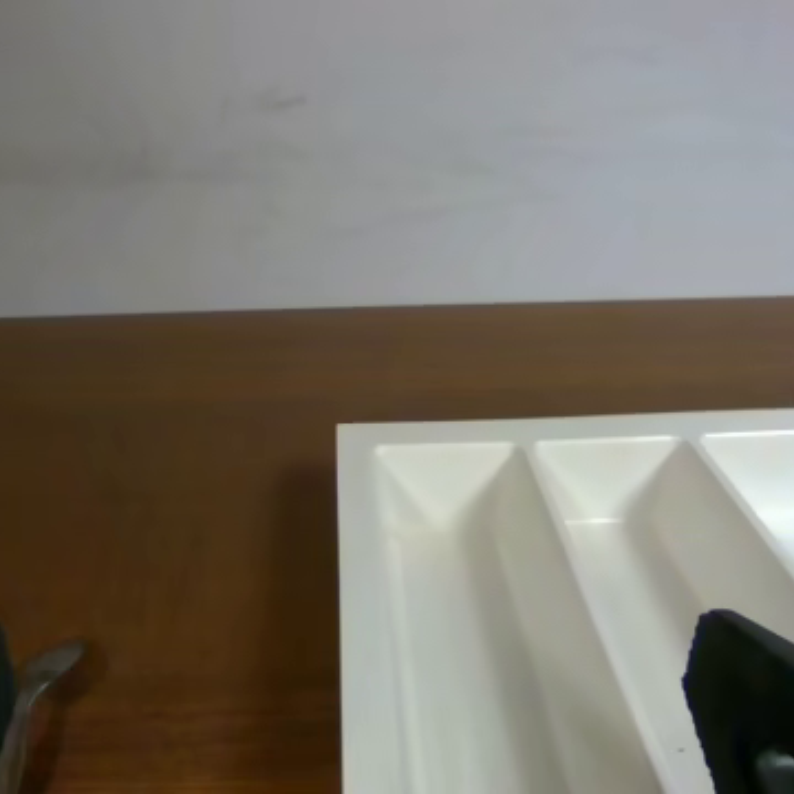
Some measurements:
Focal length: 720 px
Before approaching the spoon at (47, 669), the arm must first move 5.0 inches left and 6.1 inches down.
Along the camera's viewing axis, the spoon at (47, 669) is 11.5 inches out.
